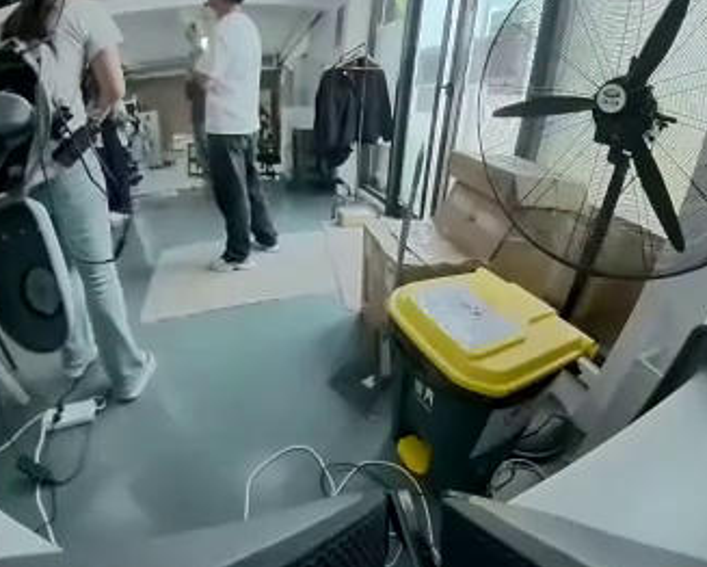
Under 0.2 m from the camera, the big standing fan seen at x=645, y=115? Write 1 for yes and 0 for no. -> 0
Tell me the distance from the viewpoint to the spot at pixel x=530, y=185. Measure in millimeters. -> Looks like 1050 mm.
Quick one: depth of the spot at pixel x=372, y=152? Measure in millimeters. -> Looks like 4014 mm.
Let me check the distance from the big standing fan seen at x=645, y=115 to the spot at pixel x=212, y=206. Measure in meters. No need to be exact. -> Straight line: 3.78 m.
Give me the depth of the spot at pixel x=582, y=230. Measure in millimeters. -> 727 mm from the camera.
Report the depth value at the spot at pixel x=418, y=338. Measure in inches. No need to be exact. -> Looks like 26 in.
